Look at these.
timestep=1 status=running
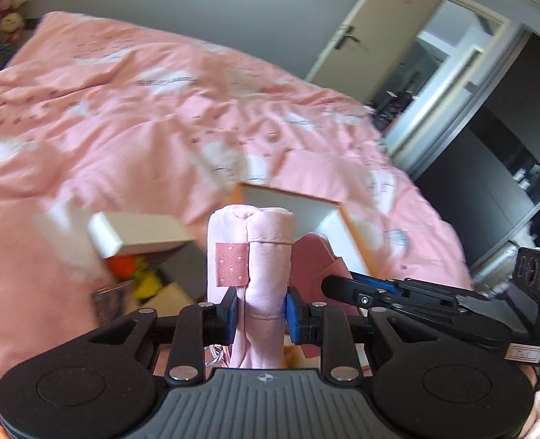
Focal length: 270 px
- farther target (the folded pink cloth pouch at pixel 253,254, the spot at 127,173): spot at 127,173
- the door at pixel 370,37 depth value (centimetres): 183.0
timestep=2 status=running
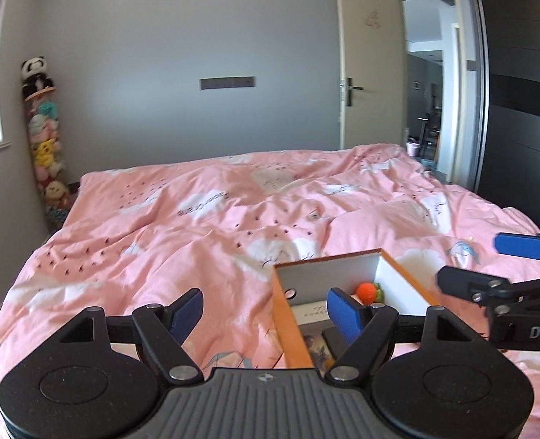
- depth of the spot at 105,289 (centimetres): 44.5
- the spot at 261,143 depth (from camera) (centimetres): 213.4
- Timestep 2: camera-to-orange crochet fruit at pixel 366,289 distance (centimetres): 46.6
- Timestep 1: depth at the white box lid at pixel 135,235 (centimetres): 29.2
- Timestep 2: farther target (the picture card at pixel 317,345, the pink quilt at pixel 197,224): pink quilt
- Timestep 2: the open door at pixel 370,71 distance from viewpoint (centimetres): 201.1
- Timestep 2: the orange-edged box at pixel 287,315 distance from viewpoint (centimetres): 33.6
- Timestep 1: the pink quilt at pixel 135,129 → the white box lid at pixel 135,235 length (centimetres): 24.3
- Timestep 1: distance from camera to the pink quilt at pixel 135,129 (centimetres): 43.1
